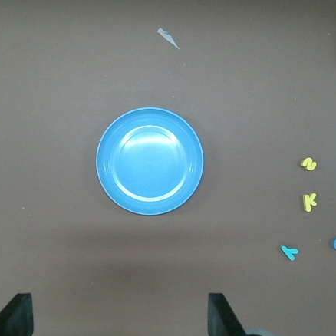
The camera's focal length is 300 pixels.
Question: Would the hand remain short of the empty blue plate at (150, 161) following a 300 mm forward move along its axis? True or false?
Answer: True

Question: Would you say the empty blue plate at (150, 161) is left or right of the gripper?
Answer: right

